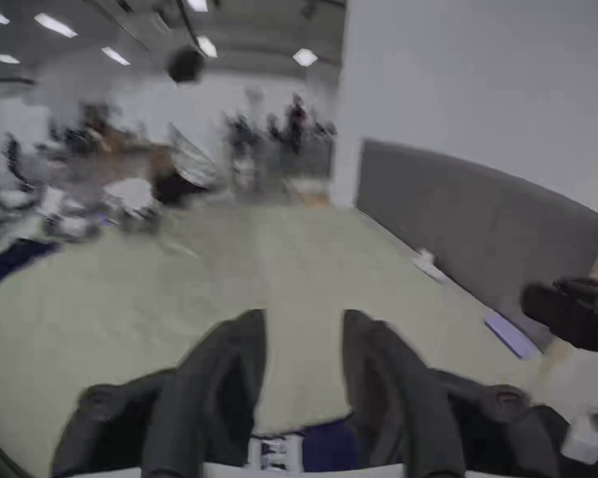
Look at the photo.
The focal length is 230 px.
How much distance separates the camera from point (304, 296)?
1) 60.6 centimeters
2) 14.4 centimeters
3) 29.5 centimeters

1)

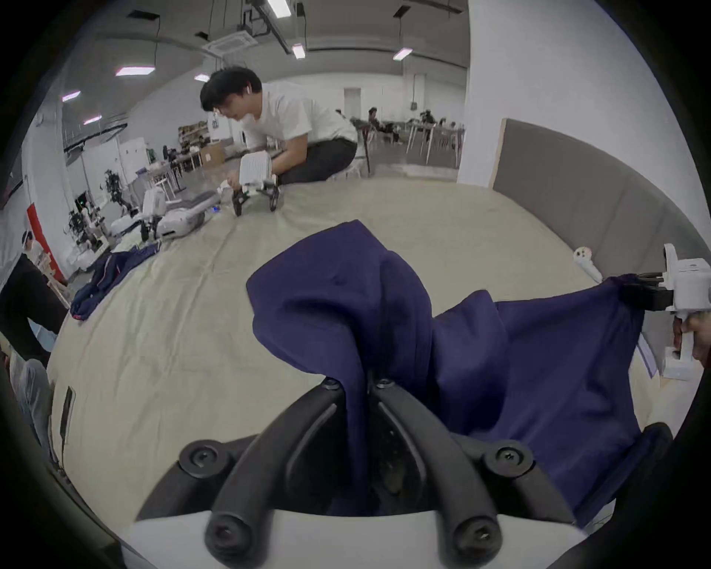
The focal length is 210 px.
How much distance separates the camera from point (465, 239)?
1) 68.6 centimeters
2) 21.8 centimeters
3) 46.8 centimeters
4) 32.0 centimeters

3)

